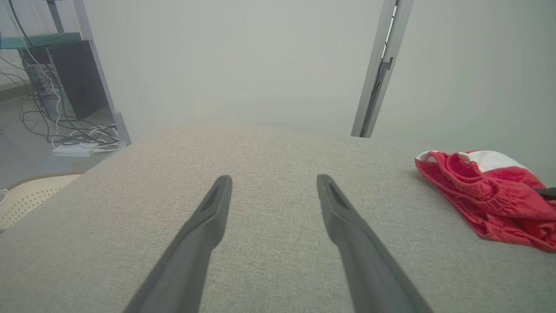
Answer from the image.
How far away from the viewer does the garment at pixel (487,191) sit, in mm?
222

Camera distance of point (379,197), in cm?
26.7

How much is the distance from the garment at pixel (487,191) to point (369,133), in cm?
54.0

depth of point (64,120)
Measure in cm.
118.4

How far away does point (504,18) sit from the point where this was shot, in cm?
49.6

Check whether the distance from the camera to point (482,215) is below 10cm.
No.

